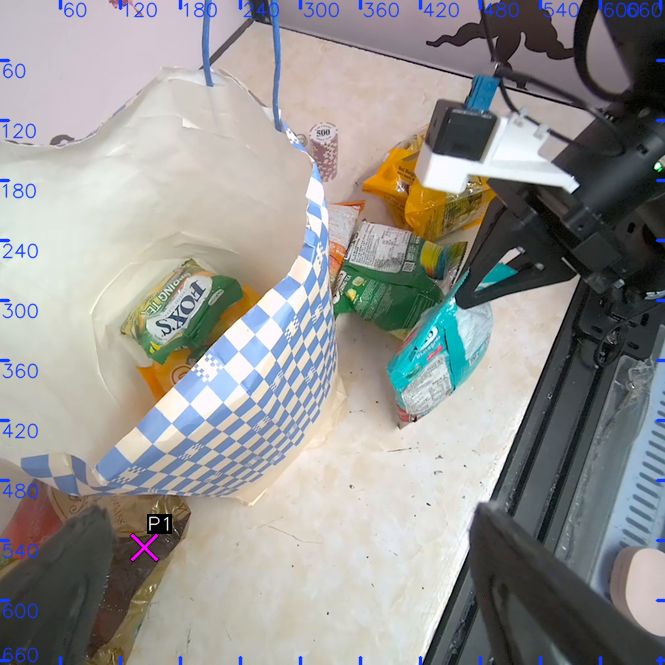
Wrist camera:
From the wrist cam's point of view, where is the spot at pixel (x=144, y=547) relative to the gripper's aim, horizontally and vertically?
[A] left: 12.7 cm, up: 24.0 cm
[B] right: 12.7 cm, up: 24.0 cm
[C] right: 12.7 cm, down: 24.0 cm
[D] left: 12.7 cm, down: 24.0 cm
D
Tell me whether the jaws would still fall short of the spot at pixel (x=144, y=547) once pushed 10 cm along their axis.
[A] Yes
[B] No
A
